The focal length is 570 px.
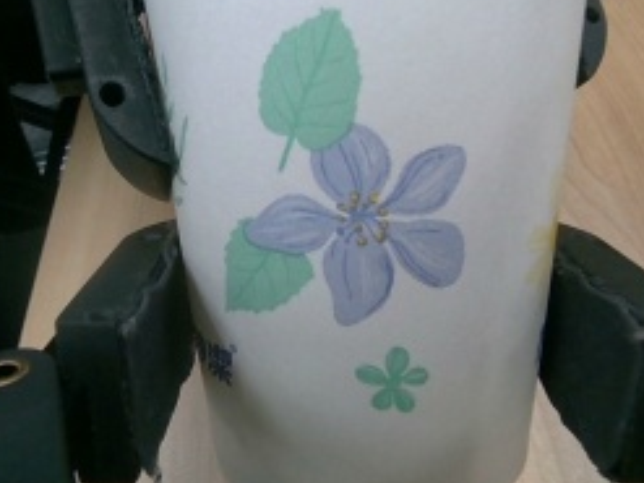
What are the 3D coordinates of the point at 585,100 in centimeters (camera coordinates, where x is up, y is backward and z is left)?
(6.5, -26.1, -12.1)

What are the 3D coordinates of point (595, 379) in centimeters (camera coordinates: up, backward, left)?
(-1.8, -7.4, -3.5)

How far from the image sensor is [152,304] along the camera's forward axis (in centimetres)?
7.2

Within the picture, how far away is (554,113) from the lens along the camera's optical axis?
6.8cm

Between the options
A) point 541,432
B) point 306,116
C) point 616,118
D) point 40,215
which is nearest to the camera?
point 306,116

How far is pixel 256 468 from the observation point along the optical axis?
3.31 inches

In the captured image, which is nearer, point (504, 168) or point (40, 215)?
point (504, 168)

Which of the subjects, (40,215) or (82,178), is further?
(40,215)

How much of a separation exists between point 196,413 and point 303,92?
0.172 metres

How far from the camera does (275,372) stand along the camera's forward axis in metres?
0.075

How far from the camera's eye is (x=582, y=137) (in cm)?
24.8

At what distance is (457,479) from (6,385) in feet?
0.196

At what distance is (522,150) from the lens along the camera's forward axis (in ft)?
0.217

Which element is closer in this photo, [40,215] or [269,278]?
[269,278]

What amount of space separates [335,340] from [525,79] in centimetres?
3.8

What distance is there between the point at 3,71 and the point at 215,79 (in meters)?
0.370

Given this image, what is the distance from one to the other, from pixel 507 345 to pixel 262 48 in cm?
4.8

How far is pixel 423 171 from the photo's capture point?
0.206ft

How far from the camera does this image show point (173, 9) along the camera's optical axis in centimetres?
6.4

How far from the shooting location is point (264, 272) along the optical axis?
0.228 feet

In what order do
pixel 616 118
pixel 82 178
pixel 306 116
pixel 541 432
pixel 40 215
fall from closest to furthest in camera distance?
pixel 306 116, pixel 541 432, pixel 616 118, pixel 82 178, pixel 40 215

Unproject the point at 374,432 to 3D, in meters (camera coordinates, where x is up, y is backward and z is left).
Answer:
(-0.025, -0.075, -0.007)
